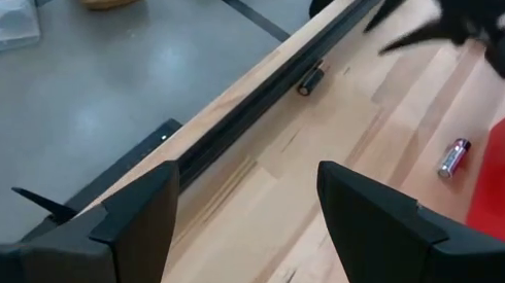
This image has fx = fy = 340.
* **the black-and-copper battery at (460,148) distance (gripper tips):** 308 mm.
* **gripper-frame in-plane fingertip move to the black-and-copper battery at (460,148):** Right by 221 mm, down by 81 mm.
